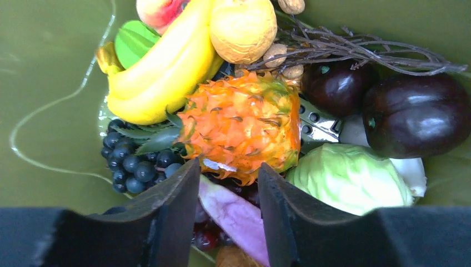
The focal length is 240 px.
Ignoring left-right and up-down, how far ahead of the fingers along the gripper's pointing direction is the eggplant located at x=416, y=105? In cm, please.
3.3
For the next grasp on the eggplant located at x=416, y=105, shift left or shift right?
right
